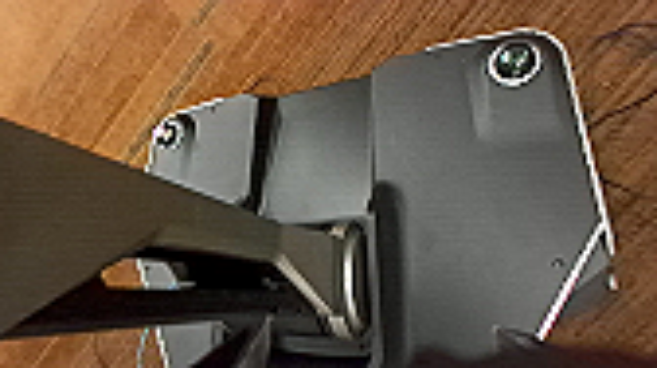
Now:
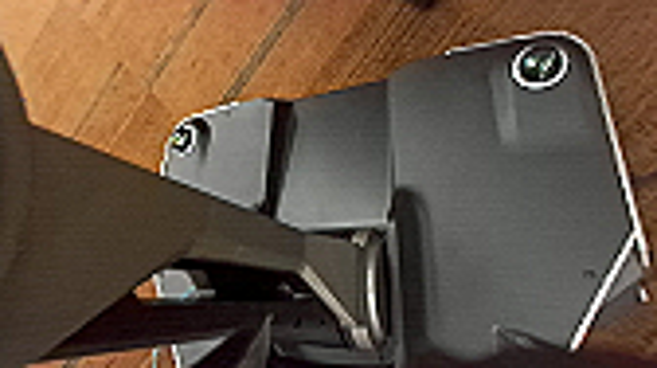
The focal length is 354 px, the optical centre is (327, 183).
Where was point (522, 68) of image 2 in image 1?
[497, 64]
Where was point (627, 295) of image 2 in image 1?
[596, 283]
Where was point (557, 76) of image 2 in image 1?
[530, 72]
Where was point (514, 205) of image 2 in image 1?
[488, 198]
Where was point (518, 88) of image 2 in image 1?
[493, 84]
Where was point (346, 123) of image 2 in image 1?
[329, 119]
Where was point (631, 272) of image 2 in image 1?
[599, 259]
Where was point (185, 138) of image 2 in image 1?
[170, 134]
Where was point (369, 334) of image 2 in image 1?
[346, 322]
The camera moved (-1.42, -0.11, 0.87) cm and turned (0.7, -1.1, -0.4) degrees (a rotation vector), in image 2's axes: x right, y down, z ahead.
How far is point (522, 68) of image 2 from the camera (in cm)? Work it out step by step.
Same point in image 1: (497, 64)
Lens distortion: small
Corrected for the turn = (497, 64) rotated by (-0.7, 1.1, 0.4) degrees = (506, 69)
Parallax in x = 506 - 522 = -16 px
Pixels from centre = 506 - 327 = 179 px
Depth = (focal length · move right - pixels from centre · move ahead) / parallax = (354 · (-1.42) - 179 · 0.87) / (-16) = (-502.68 - 155.73) / (-16) = -658.41 / (-16) = 41.2 cm
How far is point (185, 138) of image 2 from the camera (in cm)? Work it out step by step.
Same point in image 1: (170, 134)
Lens distortion: small
Corrected for the turn = (170, 134) rotated by (-0.7, 1.1, 0.4) degrees = (179, 138)
Parallax in x = 179 - 185 = -6 px, too small to triangulate
Estimated depth ≈ 60.1 cm
